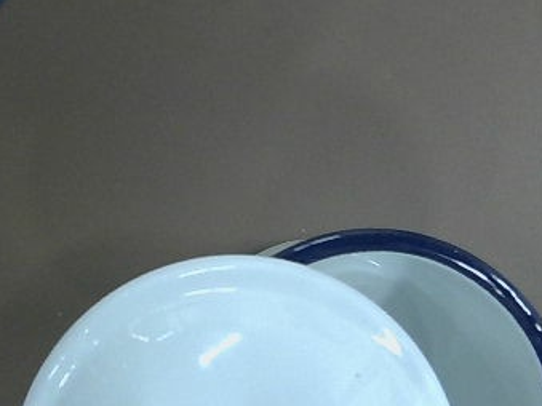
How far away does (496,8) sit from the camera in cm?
31.6

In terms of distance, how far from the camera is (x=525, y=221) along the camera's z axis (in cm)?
31.6

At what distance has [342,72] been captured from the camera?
0.308m

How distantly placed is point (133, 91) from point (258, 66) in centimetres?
5.2

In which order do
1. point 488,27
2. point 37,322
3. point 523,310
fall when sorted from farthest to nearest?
point 488,27 → point 37,322 → point 523,310

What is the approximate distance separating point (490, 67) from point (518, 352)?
0.132 m

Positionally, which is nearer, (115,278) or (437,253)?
(437,253)

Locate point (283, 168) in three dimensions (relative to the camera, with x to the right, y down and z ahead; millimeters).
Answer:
(5, -14, 304)

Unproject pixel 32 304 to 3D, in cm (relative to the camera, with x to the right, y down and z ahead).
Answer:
(-9.4, 4.0, 28.9)

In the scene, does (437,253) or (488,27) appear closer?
(437,253)

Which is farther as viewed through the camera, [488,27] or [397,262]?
[488,27]

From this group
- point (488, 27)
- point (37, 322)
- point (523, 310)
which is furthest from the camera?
point (488, 27)

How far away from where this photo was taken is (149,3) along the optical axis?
299mm

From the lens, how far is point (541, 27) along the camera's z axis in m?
0.319

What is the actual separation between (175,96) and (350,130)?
7.3cm

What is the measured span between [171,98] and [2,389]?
0.133 m

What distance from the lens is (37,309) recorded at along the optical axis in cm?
29.0

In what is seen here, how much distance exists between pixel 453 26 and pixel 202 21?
0.104 metres

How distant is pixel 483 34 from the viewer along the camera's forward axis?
316 mm

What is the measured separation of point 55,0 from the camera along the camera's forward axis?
29.4 centimetres

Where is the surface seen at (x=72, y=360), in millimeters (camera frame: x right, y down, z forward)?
(-46, 37, 171)

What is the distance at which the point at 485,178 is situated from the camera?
1.030 ft

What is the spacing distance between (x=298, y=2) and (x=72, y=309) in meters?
0.155
